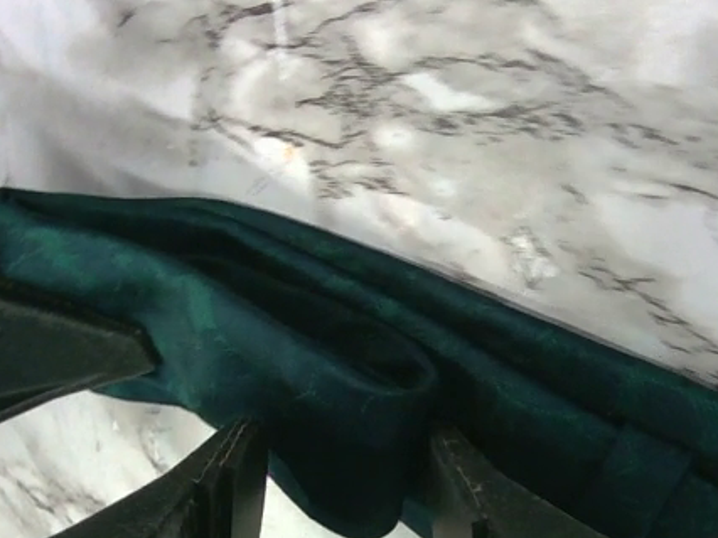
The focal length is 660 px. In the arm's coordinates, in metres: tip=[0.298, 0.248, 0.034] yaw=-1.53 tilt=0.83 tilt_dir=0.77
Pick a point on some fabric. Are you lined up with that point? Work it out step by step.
Fabric: at (297, 328)
Spot straight below the gripper: (341, 435)
Error right in the image ≈ -0.014 m
Error up in the image ≈ 0.023 m
Image right, in the arm's axes = (cos(yaw), sin(yaw)) = (cos(-1.53), sin(-1.53)) = (0.041, -0.999)
Image up, in the arm's axes = (-sin(yaw), cos(yaw)) = (0.999, 0.041)
Move = error right × image right + error up × image up = -0.014 × (0.041, -0.999) + 0.023 × (0.999, 0.041) = (0.022, 0.015) m
Goal = tip + move = (0.298, 0.248) + (0.022, 0.015) = (0.320, 0.263) m
Distance to move = √(0.022² + 0.015²) = 0.027 m
Lined up (within 0.02 m)? 0.027 ≥ 0.02, so no
